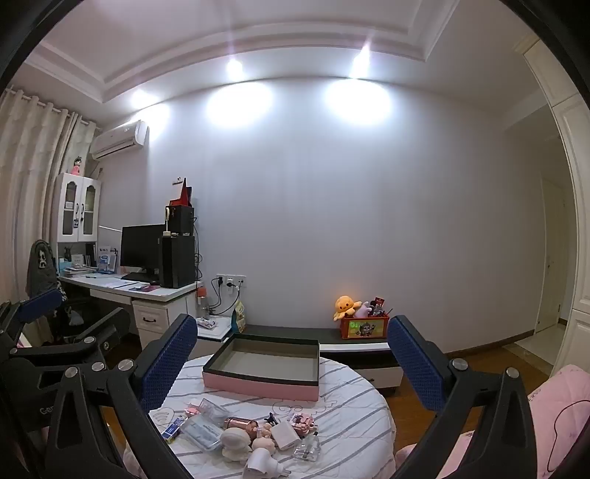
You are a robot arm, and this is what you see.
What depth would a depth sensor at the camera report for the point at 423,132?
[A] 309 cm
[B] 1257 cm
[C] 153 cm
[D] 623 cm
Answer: [C] 153 cm
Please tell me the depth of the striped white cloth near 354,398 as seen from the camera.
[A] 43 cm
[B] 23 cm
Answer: [A] 43 cm
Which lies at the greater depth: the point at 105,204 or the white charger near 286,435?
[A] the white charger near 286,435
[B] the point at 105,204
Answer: [B] the point at 105,204
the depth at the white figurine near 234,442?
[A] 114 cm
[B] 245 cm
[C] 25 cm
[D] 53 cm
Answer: [C] 25 cm
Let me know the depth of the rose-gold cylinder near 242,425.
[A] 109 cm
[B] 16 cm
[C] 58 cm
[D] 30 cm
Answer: [D] 30 cm
